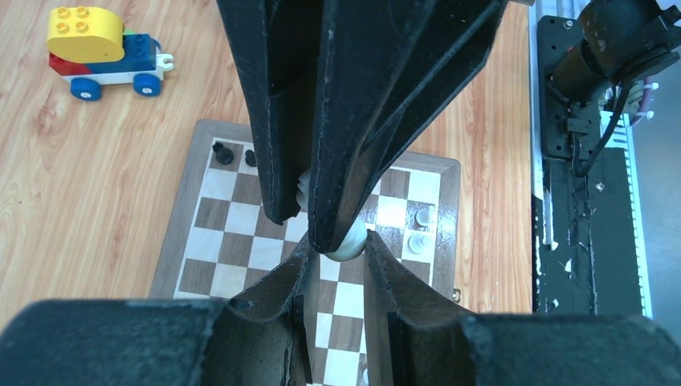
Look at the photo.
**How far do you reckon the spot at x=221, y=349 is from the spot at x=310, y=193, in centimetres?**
Close to 6 centimetres.

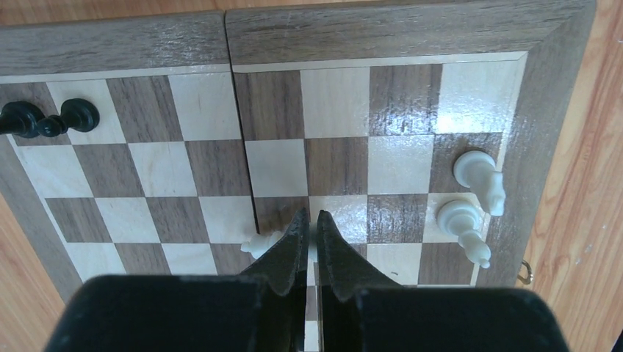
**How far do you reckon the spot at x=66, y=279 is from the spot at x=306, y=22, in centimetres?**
Close to 22 centimetres.

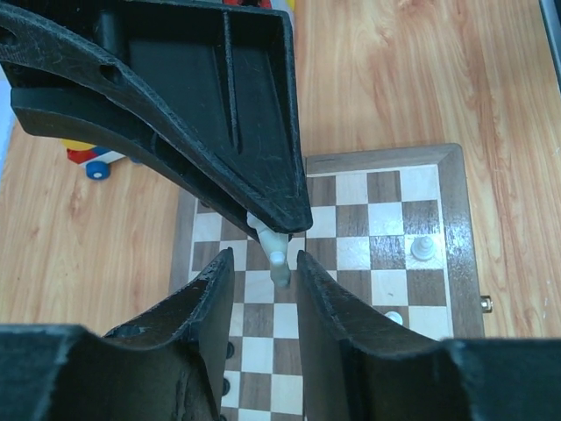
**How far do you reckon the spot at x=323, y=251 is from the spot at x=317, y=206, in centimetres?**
Close to 4 centimetres.

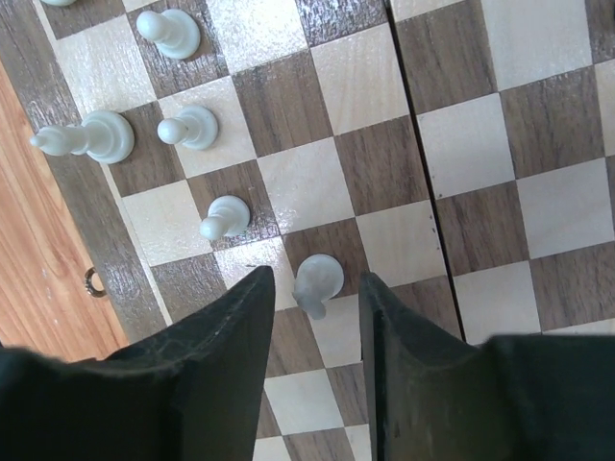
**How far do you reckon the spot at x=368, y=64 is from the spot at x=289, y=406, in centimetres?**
Close to 14 centimetres.

